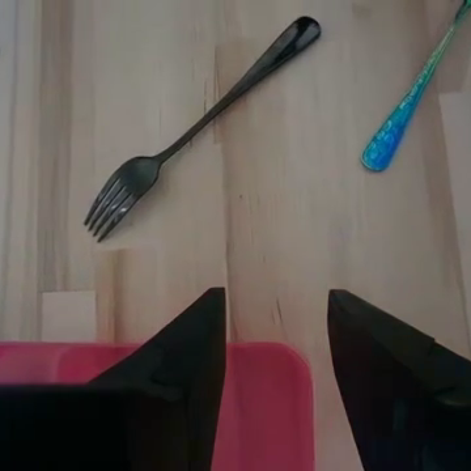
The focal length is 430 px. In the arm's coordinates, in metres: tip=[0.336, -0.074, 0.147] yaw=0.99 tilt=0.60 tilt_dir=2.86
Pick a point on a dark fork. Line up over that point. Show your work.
Dark fork: at (200, 126)
Where the gripper would land: (317, 326)
Error right in the picture ≈ -0.072 m
Error up in the picture ≈ 0.133 m
Picture right, in the arm's axes = (cos(yaw), sin(yaw)) = (cos(0.99), sin(0.99)) = (0.549, 0.836)
Picture up, in the arm's axes = (-sin(yaw), cos(yaw)) = (-0.836, 0.549)
Move = error right × picture right + error up × picture up = -0.072 × (0.549, 0.836) + 0.133 × (-0.836, 0.549) = (-0.151, 0.013) m
New position = tip + move = (0.336, -0.074) + (-0.151, 0.013) = (0.185, -0.061) m
Length of the move = √((-0.151)² + 0.013²) = 0.152 m
Lined up already (within 0.02 m)? 0.152 ≥ 0.02, so no
